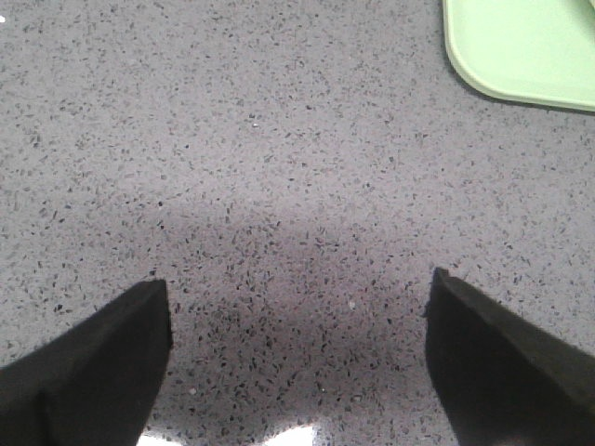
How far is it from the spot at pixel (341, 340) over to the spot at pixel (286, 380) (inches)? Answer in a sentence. The segment joining the spot at pixel (341, 340) and the spot at pixel (286, 380) has a length of 1.2 inches.
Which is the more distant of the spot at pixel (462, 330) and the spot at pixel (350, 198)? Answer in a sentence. In terms of distance to the camera, between the spot at pixel (462, 330) and the spot at pixel (350, 198) the larger belongs to the spot at pixel (350, 198).
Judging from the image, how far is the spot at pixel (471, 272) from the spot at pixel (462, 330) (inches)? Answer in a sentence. The vector from the spot at pixel (471, 272) to the spot at pixel (462, 330) has a length of 6.0 inches.
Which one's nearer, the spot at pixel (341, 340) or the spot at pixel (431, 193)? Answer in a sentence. Between the spot at pixel (341, 340) and the spot at pixel (431, 193), the one that comes first in depth is the spot at pixel (341, 340).
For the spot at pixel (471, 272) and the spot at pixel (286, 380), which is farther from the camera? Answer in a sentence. Comparing the spot at pixel (471, 272) with the spot at pixel (286, 380), the object at greater depth is the spot at pixel (471, 272).
